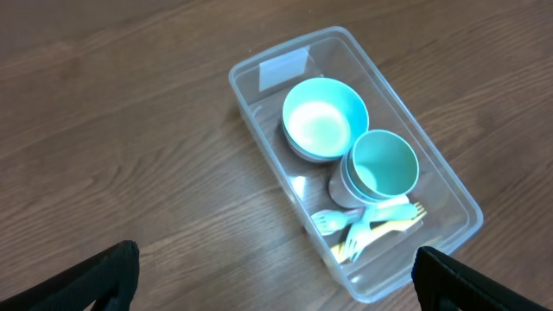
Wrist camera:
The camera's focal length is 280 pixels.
**Is the container seen at (321, 54) to the gripper's left or to its right?**
Right.

**What's the remaining forward stroke to the container seen at (321, 54)?**
379 mm.

